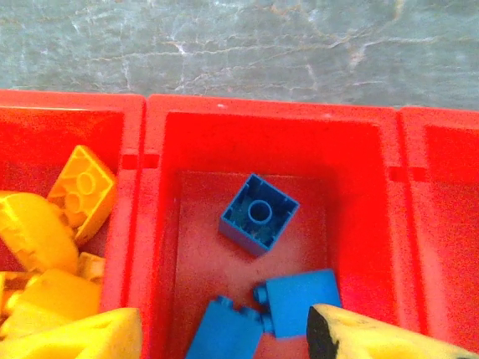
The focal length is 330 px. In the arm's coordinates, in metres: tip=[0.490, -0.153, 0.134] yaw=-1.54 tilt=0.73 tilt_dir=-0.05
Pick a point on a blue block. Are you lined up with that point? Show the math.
Blue block: at (222, 351)
Going straight down, the gripper lands at: (210, 311)
Offset right in the picture ≈ 0.006 m
Offset up in the picture ≈ -0.020 m
Picture right, in the arm's axes = (cos(yaw), sin(yaw)) = (cos(-1.54), sin(-1.54)) = (0.031, -1.000)
Picture up, in the arm's axes = (-sin(yaw), cos(yaw)) = (1.000, 0.031)
Move = offset right * picture right + offset up * picture up = 0.006 * (0.031, -1.000) + (-0.020) * (1.000, 0.031) = (-0.020, -0.007) m
New position = tip + move = (0.490, -0.153) + (-0.020, -0.007) = (0.470, -0.160) m
Distance to move = sqrt((-0.020)^2 + (-0.007)^2) = 0.021 m
Lined up (within 0.02 m)? 0.021 >= 0.02, so no
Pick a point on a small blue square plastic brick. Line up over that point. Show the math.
Small blue square plastic brick: at (287, 296)
Going straight down, the gripper lands at: (210, 311)
Offset right in the picture ≈ 0.042 m
Offset up in the picture ≈ 0.007 m
Picture right, in the arm's axes = (cos(yaw), sin(yaw)) = (cos(-1.54), sin(-1.54)) = (0.031, -1.000)
Picture up, in the arm's axes = (-sin(yaw), cos(yaw)) = (1.000, 0.031)
Move = offset right * picture right + offset up * picture up = 0.042 * (0.031, -1.000) + 0.007 * (1.000, 0.031) = (0.008, -0.042) m
New position = tip + move = (0.490, -0.153) + (0.008, -0.042) = (0.498, -0.195) m
Distance to move = sqrt(0.008^2 + (-0.042)^2) = 0.043 m
Lined up already (within 0.02 m)? 0.043 >= 0.02, so no
